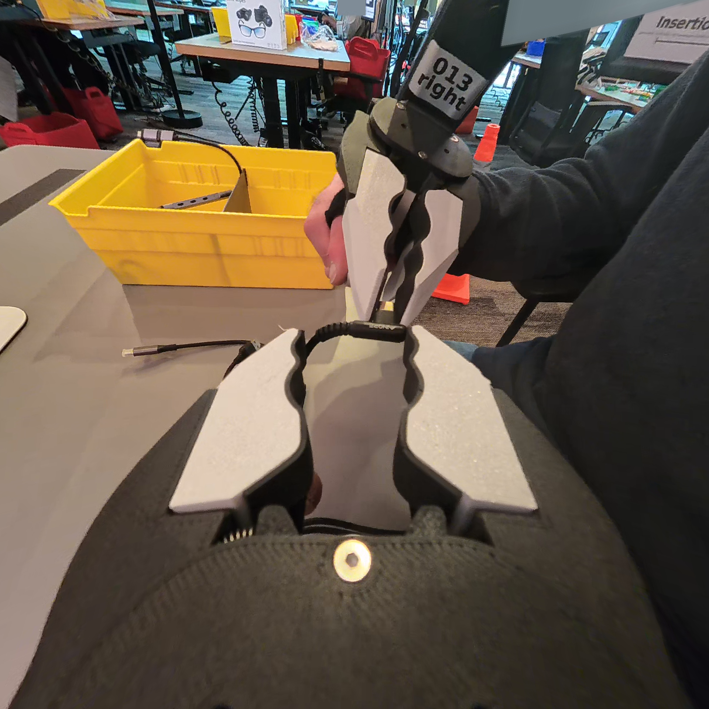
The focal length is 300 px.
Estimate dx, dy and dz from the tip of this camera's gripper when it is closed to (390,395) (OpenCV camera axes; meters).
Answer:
(0.035, 0.052, 0.155)

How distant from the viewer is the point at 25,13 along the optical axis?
1726 millimetres

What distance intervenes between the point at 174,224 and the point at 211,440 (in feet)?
1.046

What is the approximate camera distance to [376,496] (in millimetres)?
236

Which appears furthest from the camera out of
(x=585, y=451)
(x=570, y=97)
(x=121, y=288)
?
(x=570, y=97)

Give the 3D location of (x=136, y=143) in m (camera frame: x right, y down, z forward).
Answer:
(-0.301, -0.290, 0.409)

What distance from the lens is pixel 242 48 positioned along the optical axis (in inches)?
51.66

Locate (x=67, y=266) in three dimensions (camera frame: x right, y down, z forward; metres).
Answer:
(-0.373, -0.114, 0.386)

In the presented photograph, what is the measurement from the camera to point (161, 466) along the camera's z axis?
0.068 m

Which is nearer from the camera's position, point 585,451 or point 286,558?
point 286,558

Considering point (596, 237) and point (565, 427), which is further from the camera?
point (596, 237)

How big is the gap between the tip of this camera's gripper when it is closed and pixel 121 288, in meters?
0.373

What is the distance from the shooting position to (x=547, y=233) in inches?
12.04

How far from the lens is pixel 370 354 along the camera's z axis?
0.331 metres

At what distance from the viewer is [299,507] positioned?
21.4 cm

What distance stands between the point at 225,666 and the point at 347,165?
7.13 inches

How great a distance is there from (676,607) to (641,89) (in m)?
3.405

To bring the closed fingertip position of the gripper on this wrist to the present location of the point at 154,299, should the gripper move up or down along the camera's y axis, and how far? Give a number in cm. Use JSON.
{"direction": "up", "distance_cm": 5.6}

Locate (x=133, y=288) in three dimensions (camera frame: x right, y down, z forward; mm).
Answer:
(-273, -81, 368)

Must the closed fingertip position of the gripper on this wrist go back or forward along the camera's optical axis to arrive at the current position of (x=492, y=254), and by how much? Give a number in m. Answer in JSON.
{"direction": "forward", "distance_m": 0.179}

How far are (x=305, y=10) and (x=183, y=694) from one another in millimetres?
6151

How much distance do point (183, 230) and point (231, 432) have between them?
0.319 metres

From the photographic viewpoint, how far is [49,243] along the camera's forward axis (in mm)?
414

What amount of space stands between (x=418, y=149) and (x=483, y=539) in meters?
0.197

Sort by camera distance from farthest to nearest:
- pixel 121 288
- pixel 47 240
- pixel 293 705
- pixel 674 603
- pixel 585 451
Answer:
1. pixel 47 240
2. pixel 121 288
3. pixel 585 451
4. pixel 674 603
5. pixel 293 705

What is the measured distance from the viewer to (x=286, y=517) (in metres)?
0.058

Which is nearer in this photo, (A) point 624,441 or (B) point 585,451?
(A) point 624,441
